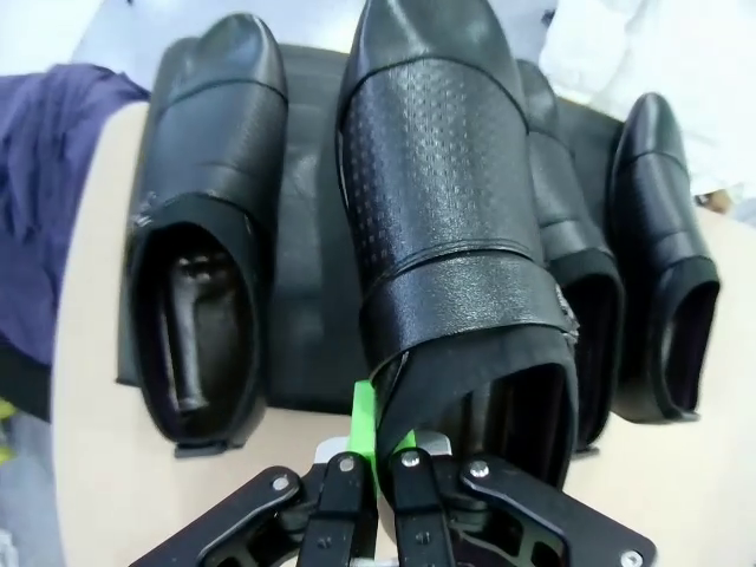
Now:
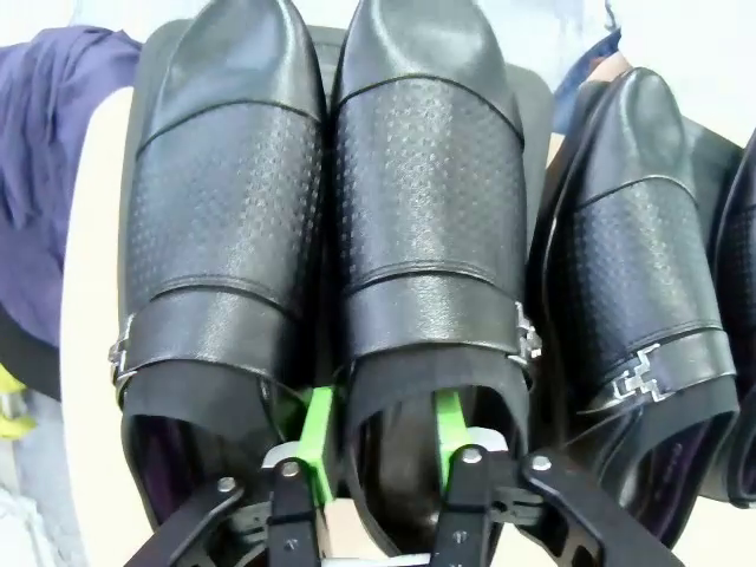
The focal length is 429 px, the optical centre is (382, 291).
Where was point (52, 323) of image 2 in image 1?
[41, 340]
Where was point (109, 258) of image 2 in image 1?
[112, 231]
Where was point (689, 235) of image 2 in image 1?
[555, 163]
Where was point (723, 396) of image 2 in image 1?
[594, 262]
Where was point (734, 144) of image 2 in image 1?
[617, 120]
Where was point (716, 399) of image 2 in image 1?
[587, 264]
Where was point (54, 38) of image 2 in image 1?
[66, 71]
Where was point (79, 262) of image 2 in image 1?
[86, 235]
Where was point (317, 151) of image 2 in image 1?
[276, 108]
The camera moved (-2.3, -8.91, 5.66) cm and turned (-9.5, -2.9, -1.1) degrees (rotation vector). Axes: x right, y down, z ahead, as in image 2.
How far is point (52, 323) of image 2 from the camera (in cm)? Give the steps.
In image 1: (41, 340)
Lens distortion: too large to triangulate
Depth by eye: about 62.8 cm
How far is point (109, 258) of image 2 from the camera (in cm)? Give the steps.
In image 1: (112, 231)
Lens distortion: too large to triangulate
Depth by eye: about 27.5 cm
